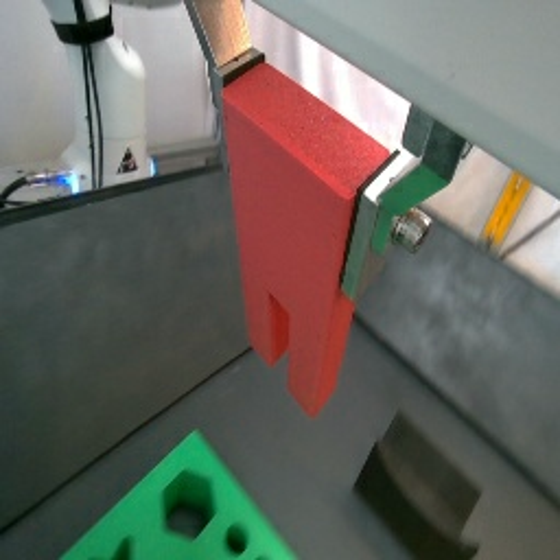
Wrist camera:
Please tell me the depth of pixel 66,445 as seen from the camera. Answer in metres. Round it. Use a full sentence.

Pixel 66,445 sits 0.36 m from the camera.

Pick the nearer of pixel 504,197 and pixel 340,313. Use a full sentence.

Between pixel 504,197 and pixel 340,313, the one that comes first in depth is pixel 340,313.

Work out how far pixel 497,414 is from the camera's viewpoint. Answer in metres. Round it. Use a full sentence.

Relative to the camera, pixel 497,414 sits at a depth of 0.53 m.

